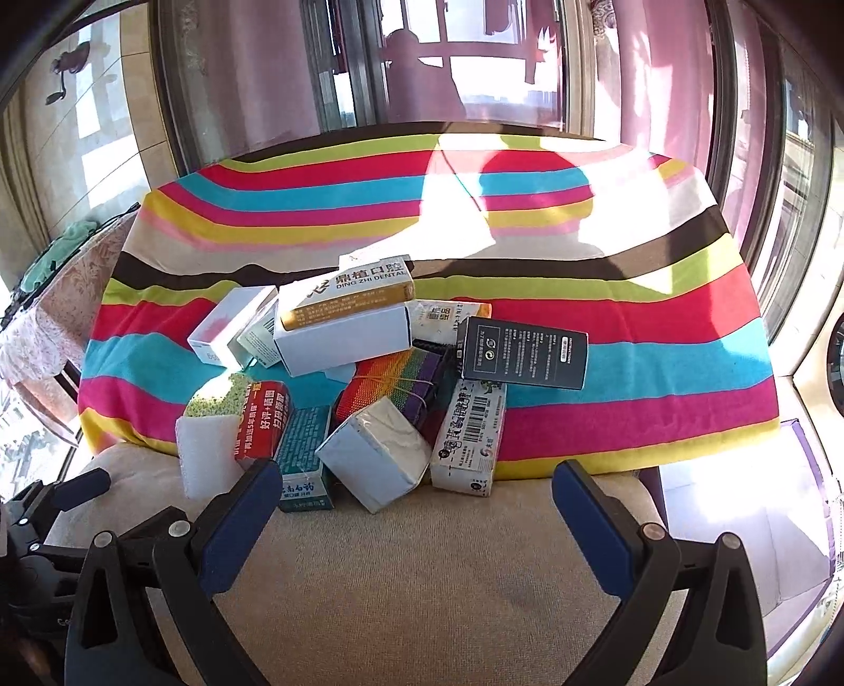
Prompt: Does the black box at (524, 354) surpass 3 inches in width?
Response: No.

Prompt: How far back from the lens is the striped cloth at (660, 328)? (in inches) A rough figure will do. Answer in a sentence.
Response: In this image, the depth of the striped cloth at (660, 328) is roughly 10 inches.

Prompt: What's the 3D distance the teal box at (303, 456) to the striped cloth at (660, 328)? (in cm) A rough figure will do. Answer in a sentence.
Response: The direct distance between the teal box at (303, 456) and the striped cloth at (660, 328) works out to 33 centimeters.

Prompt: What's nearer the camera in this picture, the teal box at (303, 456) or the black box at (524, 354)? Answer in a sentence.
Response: Between the teal box at (303, 456) and the black box at (524, 354), the lens is nearest to the teal box.

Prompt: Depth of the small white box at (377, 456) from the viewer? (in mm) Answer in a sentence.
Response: The distance from the camera to the small white box at (377, 456) is 142 millimeters.

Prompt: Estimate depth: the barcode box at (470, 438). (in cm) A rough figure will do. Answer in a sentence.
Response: From where the picture was taken, the barcode box at (470, 438) is about 17 centimeters away.

